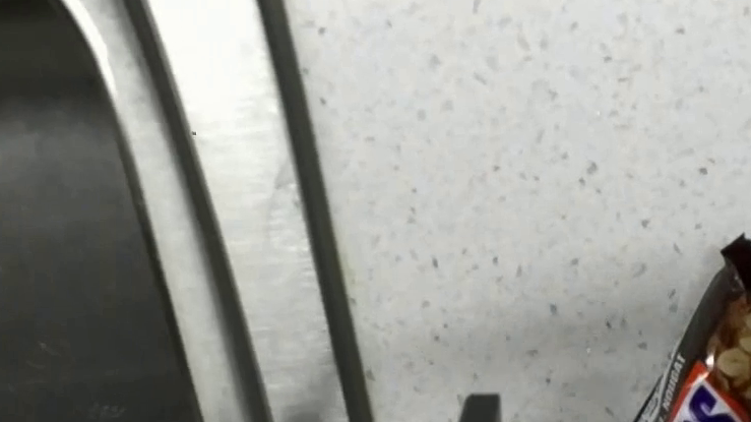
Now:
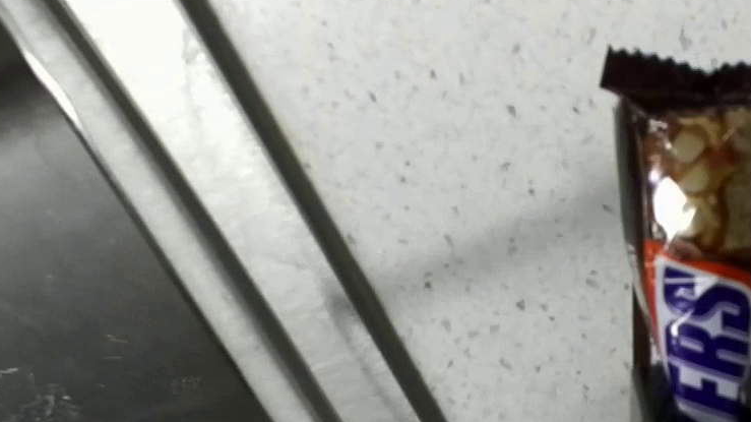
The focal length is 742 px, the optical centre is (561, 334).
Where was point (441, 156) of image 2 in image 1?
[479, 328]
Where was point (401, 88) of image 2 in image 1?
[463, 263]
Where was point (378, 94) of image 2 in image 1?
[441, 261]
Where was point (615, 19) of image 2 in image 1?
[665, 264]
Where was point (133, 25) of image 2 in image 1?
[237, 140]
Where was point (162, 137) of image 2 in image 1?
[225, 241]
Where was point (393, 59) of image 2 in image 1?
[465, 237]
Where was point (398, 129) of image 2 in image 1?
[449, 295]
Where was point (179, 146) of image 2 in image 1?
[239, 253]
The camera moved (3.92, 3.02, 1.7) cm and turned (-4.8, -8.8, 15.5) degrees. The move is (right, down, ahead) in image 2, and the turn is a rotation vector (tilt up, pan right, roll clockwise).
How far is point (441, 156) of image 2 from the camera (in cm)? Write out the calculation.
In image 1: (479, 328)
Lens distortion: small
With the camera's turn undone = (479, 328) rotated by (4.8, 8.8, -15.5) degrees = (585, 273)
Shift in x = 585 - 441 = 144 px
Pixels from centre = 585 - 561 = 24 px
Depth = (focal length * move right - pixels from centre * move ahead) / shift = (742 * 3.92 - 24 * 1.7) / 144 = (2908.64 - 40.8) / 144 = 2867.84 / 144 = 19.9 cm
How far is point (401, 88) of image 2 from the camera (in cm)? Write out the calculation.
In image 1: (463, 263)
Lens distortion: small
With the camera's turn undone = (463, 263) rotated by (4.8, 8.8, -15.5) degrees = (552, 215)
Shift in x = 552 - 401 = 151 px
Pixels from centre = 552 - 561 = -9 px
Depth = (focal length * move right - pixels from centre * move ahead) / shift = (742 * 3.92 - (-9) * 1.7) / 151 = (2908.64 - (-15.3)) / 151 = 2923.94 / 151 = 19.4 cm
